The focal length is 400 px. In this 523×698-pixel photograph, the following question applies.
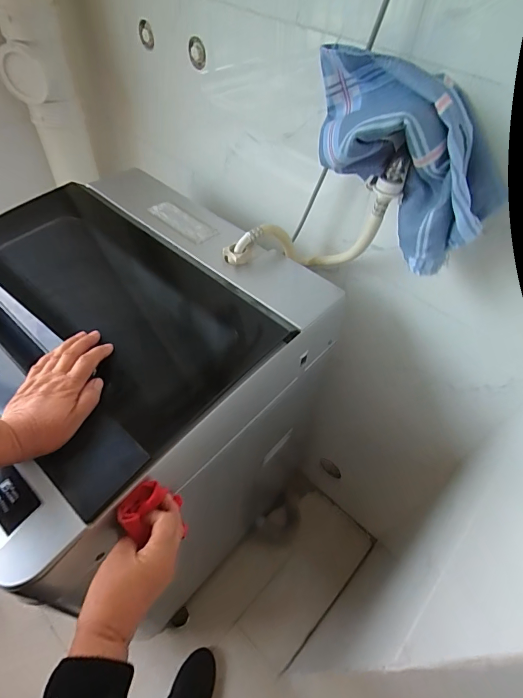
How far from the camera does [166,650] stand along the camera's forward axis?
1.00 metres

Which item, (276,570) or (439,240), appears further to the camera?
(276,570)

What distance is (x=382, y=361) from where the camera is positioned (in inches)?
31.25

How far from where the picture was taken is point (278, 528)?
127.1 centimetres

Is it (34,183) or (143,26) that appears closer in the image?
(143,26)

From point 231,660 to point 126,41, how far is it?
1.53 metres

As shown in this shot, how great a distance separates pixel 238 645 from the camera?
1.07 meters

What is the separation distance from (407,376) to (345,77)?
0.52 meters

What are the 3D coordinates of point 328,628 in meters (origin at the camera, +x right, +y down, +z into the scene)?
(0.185, 0.765, 1.095)

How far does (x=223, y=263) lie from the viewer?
656mm

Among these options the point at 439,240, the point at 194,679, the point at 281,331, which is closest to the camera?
the point at 439,240

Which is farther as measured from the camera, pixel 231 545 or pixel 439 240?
pixel 231 545

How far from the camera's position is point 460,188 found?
42.6 centimetres

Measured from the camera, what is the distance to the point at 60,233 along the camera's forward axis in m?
0.73

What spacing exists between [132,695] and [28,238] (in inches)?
39.09

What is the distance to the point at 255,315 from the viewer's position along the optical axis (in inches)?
21.57

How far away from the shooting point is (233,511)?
1.07 meters

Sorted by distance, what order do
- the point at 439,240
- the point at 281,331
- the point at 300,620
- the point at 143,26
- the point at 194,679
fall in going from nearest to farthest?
the point at 439,240
the point at 281,331
the point at 143,26
the point at 194,679
the point at 300,620

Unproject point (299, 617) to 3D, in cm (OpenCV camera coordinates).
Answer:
(10.8, 75.6, 112.5)

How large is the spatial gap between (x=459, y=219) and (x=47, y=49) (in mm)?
859

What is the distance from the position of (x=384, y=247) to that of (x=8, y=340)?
0.58m

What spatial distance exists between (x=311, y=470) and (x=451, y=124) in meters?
1.09

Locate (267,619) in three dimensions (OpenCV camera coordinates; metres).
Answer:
(0.016, 0.759, 1.121)
